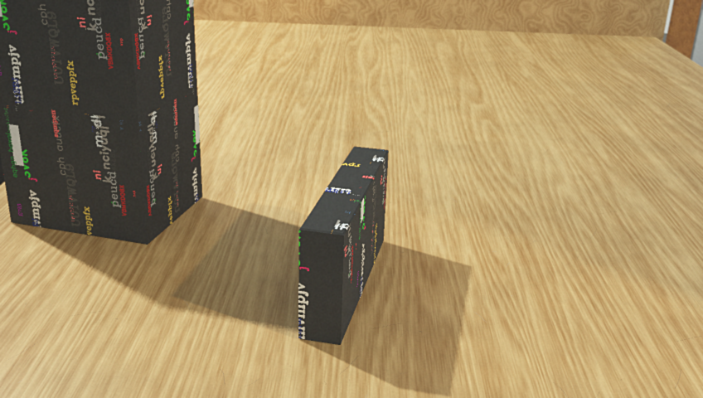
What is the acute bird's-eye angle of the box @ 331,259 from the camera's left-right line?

approx. 78 deg

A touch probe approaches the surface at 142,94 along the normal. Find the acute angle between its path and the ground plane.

approx. 0 deg

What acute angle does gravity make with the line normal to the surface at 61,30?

approx. 90 deg

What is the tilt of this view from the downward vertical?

approx. 66 deg

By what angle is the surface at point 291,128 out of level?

approx. 0 deg

